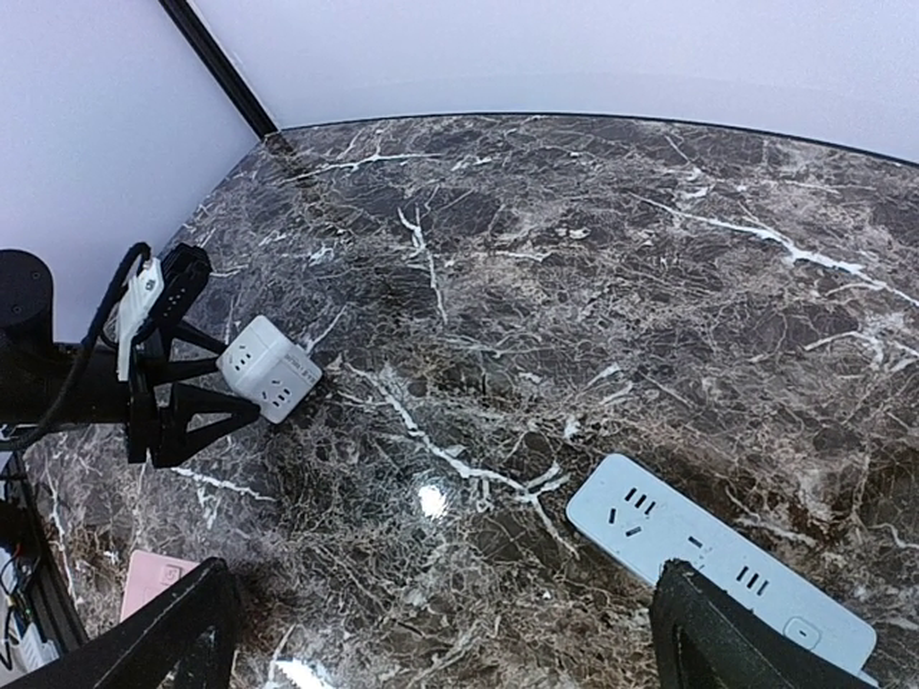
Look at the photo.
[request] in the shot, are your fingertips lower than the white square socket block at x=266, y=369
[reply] Yes.
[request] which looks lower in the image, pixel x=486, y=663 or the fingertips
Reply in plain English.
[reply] In the image, pixel x=486, y=663 appears lower than the fingertips.
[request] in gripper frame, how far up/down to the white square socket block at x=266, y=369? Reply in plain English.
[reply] The gripper should go 0.079 m down.
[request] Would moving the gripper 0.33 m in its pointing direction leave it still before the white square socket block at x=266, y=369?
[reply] No.
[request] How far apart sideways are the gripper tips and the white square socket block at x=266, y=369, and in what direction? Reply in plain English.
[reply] 0.135 m left.
